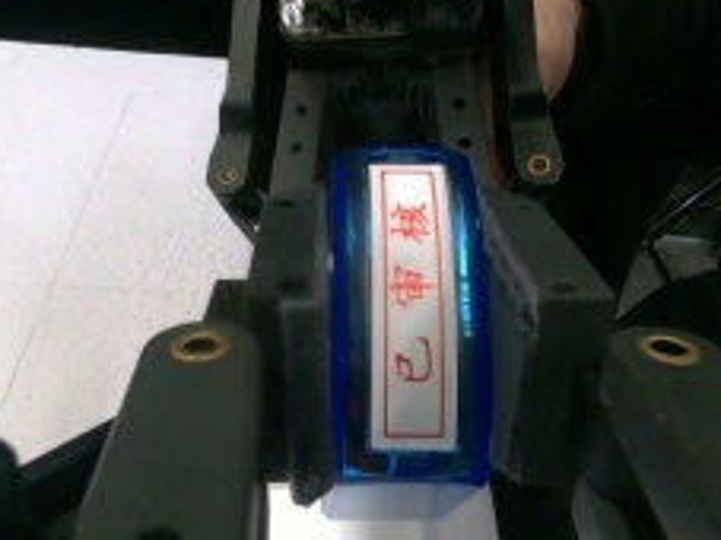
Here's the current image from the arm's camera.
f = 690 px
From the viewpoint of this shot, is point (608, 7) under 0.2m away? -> No
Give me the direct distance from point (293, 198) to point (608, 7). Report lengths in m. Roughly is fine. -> 0.19m
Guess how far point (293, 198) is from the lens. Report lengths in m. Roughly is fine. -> 0.11m
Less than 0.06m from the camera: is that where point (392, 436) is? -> No
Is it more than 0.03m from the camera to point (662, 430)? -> Yes
